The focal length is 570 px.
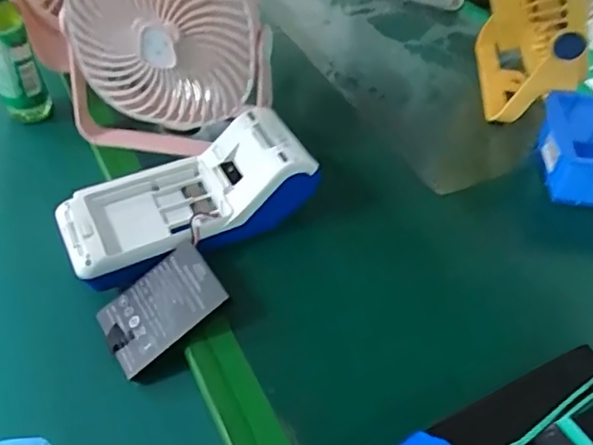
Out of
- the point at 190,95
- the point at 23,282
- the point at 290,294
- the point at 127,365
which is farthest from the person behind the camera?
the point at 23,282

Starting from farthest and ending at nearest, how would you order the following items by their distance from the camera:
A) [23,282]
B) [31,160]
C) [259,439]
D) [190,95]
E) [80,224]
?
[23,282] > [31,160] > [190,95] > [80,224] > [259,439]

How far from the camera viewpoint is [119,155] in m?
0.513

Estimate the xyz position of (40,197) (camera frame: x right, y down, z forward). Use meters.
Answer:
(-0.287, -0.028, 0.636)

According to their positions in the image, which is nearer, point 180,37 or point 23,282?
point 180,37

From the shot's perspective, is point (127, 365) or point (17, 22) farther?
point (17, 22)

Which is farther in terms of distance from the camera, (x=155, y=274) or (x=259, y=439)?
(x=155, y=274)

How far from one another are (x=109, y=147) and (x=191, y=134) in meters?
0.073

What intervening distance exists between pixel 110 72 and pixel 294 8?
0.972ft

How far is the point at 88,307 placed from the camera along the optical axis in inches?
28.52

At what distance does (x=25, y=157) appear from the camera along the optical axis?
59.8 centimetres

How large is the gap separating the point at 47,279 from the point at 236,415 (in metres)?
0.447

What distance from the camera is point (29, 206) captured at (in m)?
0.646

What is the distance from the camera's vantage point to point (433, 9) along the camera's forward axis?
0.686 metres

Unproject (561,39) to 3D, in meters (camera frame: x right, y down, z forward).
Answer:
(0.223, -0.154, 0.478)

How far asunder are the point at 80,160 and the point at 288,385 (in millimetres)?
313

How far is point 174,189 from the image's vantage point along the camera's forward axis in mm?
457

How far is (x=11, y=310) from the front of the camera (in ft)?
2.372

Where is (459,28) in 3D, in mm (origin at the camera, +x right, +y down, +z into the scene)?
(202, -240, 702)

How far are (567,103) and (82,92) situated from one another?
0.434 metres

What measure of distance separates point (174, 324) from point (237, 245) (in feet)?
0.280

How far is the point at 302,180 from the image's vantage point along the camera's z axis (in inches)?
16.85

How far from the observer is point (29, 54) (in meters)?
0.498
